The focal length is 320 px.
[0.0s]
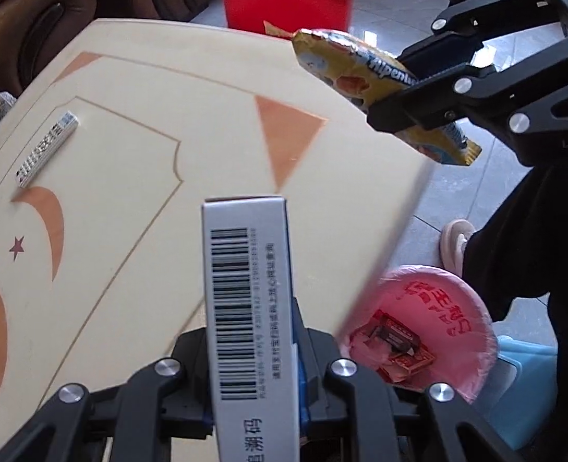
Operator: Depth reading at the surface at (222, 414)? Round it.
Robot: About 6 cm.
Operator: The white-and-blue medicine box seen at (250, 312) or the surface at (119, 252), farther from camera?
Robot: The surface at (119, 252).
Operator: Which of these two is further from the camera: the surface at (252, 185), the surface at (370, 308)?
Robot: The surface at (370, 308).
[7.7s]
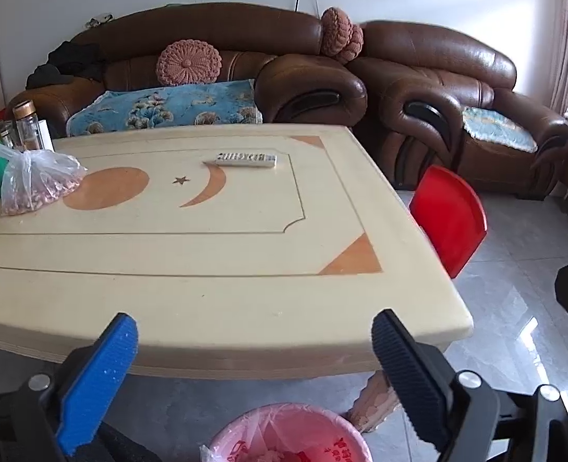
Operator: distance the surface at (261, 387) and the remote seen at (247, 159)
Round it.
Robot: About 57 cm.
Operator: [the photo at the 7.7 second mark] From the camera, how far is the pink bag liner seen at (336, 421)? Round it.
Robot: About 45 cm.
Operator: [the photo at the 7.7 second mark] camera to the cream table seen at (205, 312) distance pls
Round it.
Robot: About 39 cm.
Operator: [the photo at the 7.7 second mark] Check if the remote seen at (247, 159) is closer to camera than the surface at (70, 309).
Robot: No.
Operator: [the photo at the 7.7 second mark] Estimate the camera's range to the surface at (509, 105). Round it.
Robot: About 168 cm.
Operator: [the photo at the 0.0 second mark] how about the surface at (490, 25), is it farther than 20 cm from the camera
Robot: No.
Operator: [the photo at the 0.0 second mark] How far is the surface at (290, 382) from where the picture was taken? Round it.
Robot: About 7 cm.
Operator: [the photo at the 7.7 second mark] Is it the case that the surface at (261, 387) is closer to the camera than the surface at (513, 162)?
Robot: Yes.
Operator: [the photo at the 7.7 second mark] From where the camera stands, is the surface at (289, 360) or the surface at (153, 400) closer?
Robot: The surface at (289, 360).
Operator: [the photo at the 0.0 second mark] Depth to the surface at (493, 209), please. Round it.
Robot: About 74 cm.
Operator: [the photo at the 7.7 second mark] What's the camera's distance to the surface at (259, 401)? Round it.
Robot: About 73 cm.
